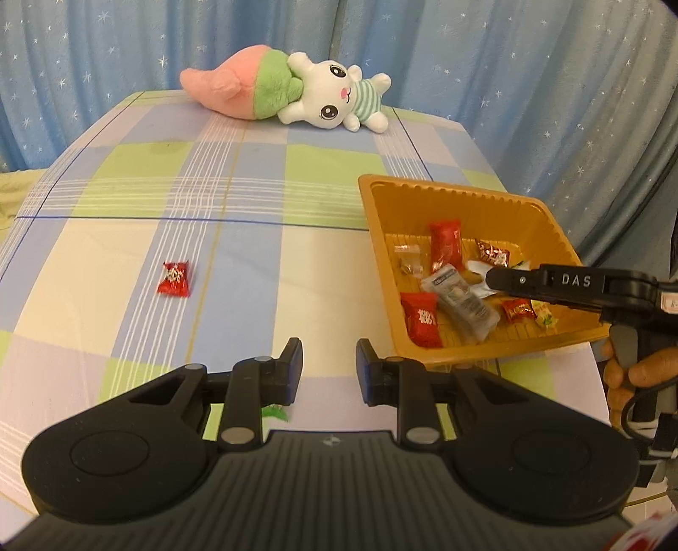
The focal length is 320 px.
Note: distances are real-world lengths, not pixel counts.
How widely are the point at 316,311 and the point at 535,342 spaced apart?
0.659 feet

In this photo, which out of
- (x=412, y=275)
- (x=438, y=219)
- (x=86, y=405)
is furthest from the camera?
(x=438, y=219)

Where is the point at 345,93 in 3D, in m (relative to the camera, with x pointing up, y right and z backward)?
(0.290, 0.024, -0.468)

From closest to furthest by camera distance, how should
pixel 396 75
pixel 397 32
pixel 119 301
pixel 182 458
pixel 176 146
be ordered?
pixel 182 458 → pixel 119 301 → pixel 176 146 → pixel 397 32 → pixel 396 75

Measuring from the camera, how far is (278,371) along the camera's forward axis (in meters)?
0.100

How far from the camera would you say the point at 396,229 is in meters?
0.367

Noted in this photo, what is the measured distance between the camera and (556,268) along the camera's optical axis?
0.544 ft

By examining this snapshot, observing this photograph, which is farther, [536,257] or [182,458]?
[536,257]

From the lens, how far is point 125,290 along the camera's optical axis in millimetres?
269

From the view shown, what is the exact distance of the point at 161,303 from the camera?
270 mm

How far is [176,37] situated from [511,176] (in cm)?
101.0

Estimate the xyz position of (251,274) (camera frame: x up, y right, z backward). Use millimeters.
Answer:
(-5, -80, -308)

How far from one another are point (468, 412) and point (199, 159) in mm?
456

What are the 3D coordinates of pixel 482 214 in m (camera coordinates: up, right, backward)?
(0.069, 0.191, -0.366)

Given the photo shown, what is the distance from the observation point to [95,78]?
554mm

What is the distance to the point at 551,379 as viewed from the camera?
272mm

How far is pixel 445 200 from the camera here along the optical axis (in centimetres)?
35.0

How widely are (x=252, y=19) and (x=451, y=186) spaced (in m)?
0.635

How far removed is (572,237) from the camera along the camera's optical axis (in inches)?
40.25

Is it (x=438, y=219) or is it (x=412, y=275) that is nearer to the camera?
(x=412, y=275)

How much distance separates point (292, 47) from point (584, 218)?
3.884 ft

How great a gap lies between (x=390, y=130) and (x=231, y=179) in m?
0.329

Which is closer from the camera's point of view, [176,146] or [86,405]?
[86,405]
